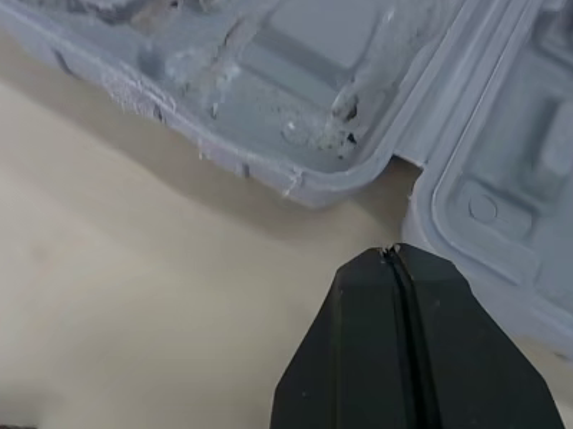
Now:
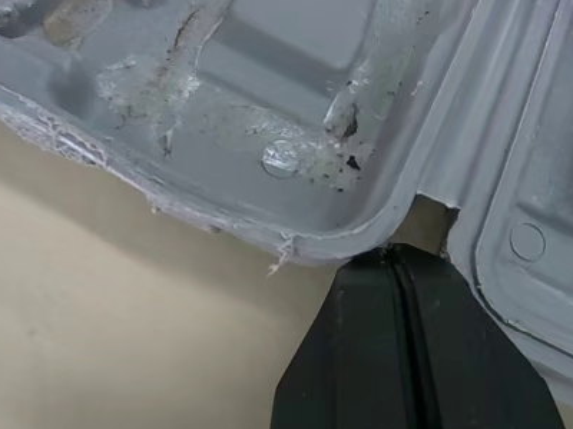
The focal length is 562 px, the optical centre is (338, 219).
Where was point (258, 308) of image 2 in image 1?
[275, 240]
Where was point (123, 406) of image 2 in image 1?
[171, 302]
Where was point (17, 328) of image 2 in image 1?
[98, 240]
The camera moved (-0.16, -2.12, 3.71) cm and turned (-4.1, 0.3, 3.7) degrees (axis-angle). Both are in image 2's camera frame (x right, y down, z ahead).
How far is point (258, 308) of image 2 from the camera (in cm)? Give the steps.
In image 1: (275, 240)
Lens distortion: small
With the camera's turn undone = (275, 240) rotated by (4.1, -0.3, -3.7) degrees = (272, 204)
Parallax in y = 204 - 308 = -104 px
Pixels from centre = 204 - 219 = -15 px
Depth = (focal length * move down - pixels from centre * move ahead) / parallax = (562 * (-2.12) - (-15) * 3.71) / (-104) = (-1191.44 - (-55.65)) / (-104) = -1135.79 / (-104) = 10.9 cm
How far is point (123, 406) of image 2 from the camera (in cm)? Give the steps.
In image 1: (171, 302)
Lens distortion: small
With the camera's turn undone = (171, 302) rotated by (4.1, -0.3, -3.7) degrees = (174, 272)
Parallax in y = 272 - 406 = -134 px
Pixels from centre = 272 - 219 = 53 px
Depth = (focal length * move down - pixels from centre * move ahead) / parallax = (562 * (-2.12) - 53 * 3.71) / (-134) = (-1191.44 - 196.63) / (-134) = -1388.07 / (-134) = 10.4 cm
